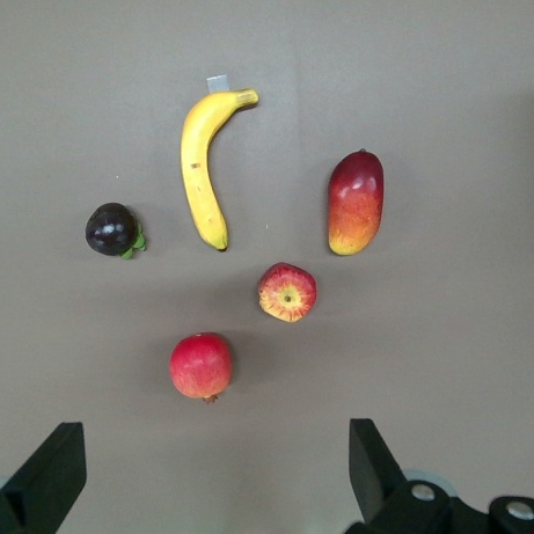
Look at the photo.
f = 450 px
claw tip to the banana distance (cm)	41.4
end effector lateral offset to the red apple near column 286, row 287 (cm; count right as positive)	5.4
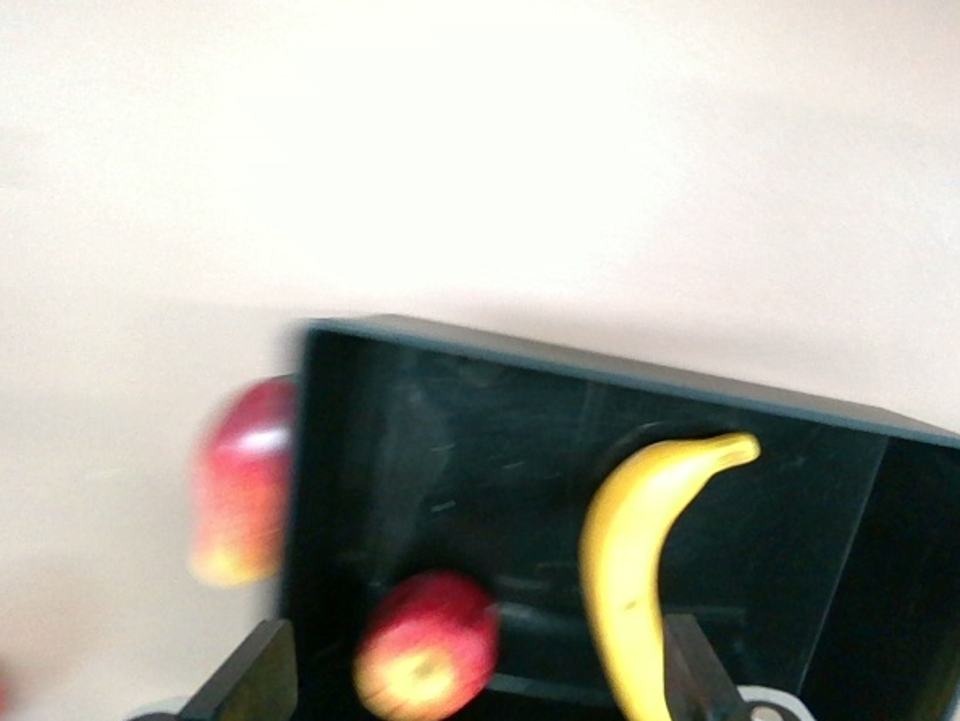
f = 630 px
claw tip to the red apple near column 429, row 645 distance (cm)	17.7
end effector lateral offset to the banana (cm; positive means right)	7.0
